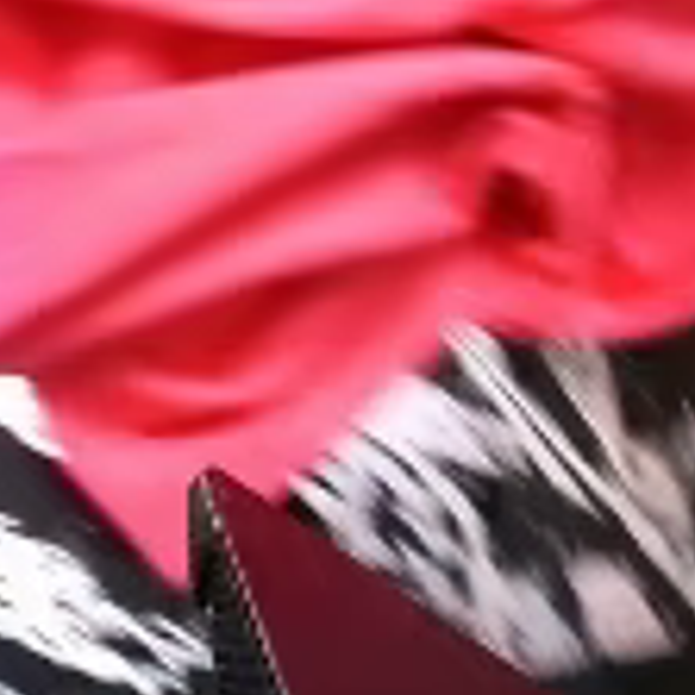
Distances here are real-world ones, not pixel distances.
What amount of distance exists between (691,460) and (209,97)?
22.5 cm

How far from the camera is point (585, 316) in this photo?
0.464 m

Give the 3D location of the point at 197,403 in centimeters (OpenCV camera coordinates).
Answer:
(-3.9, 1.5, 38.8)

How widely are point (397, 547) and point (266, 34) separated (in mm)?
153

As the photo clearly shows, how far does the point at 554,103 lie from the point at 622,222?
5.6 cm

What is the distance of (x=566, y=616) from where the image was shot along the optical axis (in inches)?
18.86

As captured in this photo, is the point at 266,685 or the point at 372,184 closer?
the point at 266,685

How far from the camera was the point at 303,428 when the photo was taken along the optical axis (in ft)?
1.341

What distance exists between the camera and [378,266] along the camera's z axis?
0.410 m

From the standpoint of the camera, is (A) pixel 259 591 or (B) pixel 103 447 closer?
(A) pixel 259 591

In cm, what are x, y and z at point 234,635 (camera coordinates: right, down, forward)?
(-1.1, 2.7, 14.3)

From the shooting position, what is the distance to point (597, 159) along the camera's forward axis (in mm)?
447

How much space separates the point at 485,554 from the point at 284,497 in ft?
0.253

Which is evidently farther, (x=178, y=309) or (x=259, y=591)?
(x=178, y=309)

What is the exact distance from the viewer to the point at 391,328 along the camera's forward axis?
16.52 inches

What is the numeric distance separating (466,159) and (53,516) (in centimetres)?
14.8

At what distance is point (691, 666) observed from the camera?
515 millimetres

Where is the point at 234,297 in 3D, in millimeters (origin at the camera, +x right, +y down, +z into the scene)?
(-29, -13, 388)

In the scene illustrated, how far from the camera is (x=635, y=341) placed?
19.02 inches

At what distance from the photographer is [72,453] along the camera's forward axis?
1.194 feet

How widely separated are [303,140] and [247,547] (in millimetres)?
252
